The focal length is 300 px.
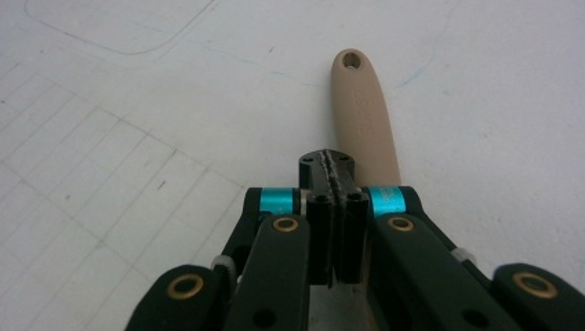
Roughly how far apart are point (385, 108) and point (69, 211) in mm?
144

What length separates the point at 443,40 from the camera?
0.148 meters

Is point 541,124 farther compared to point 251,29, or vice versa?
point 251,29

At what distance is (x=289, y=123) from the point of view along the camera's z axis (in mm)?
136

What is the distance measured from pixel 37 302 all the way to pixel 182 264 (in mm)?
57

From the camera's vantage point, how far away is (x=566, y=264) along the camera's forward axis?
96 millimetres

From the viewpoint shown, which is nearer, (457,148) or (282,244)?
(282,244)

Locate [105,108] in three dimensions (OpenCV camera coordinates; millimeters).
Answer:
(-98, -30, 156)

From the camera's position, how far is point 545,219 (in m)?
0.103

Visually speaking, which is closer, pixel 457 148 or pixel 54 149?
pixel 457 148

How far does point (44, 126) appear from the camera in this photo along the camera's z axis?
15.6cm

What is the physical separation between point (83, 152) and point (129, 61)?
0.198 feet

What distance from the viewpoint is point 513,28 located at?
145 millimetres

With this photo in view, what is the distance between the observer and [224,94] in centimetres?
15.0

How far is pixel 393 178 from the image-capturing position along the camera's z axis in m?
0.095

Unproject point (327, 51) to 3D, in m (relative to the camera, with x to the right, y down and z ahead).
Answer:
(0.018, -0.058, 0.154)

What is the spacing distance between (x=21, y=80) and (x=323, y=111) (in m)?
0.180
